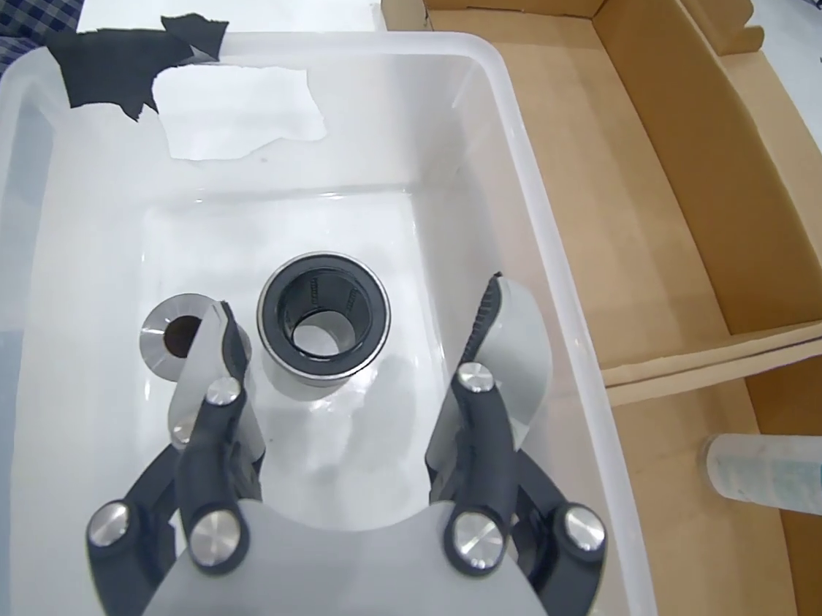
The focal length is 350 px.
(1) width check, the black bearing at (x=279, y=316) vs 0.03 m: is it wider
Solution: Yes.
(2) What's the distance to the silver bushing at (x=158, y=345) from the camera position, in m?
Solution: 0.144
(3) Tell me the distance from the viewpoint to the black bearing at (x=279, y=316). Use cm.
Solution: 13.9
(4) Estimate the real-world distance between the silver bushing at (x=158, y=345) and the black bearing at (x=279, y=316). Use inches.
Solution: 2.1
